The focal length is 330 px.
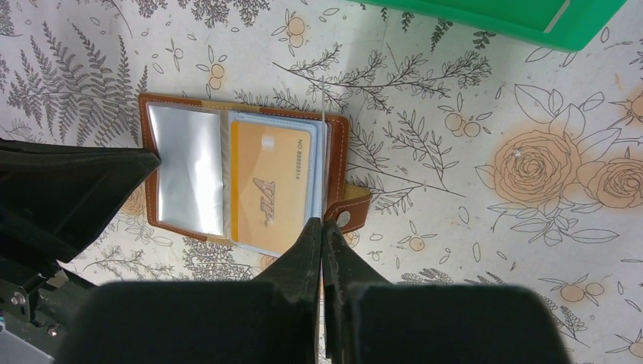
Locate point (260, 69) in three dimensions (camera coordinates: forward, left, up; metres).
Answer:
(0.205, 0.040, 0.073)

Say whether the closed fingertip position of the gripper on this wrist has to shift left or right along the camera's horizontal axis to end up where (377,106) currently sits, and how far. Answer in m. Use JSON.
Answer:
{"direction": "right", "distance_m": 0.032}

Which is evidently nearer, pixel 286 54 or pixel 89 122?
pixel 286 54

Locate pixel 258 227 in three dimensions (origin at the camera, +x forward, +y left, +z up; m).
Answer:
(0.223, 0.045, -0.029)

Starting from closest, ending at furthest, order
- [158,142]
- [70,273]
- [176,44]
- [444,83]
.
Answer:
[444,83] < [176,44] < [158,142] < [70,273]

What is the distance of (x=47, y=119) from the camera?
0.27 m

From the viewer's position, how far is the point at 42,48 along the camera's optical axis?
0.25 meters

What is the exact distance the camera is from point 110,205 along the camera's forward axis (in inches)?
8.76

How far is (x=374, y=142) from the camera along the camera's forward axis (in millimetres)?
196

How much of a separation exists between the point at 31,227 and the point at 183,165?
9.2 cm

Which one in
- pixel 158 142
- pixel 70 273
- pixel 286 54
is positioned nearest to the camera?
pixel 286 54

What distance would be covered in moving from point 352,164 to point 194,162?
115 mm

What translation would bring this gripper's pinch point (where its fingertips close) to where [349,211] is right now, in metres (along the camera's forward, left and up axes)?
(0.040, -0.015, 0.003)

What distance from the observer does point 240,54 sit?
206 mm

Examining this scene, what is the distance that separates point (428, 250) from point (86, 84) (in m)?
0.28

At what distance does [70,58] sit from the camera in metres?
0.25

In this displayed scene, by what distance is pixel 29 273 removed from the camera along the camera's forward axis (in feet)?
0.59

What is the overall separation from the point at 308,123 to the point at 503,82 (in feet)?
0.34

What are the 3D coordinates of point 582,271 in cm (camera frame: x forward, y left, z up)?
(18.1, -14.4, -4.8)

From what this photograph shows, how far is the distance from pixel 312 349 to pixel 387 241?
0.515 feet

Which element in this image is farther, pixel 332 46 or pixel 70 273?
pixel 70 273

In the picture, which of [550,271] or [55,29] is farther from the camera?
[55,29]

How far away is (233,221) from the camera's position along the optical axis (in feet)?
0.75

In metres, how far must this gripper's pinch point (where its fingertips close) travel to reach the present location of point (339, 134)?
0.07

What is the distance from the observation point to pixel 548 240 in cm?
18.2

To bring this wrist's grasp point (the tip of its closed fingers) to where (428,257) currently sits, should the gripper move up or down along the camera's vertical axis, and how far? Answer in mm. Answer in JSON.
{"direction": "down", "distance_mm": 27}
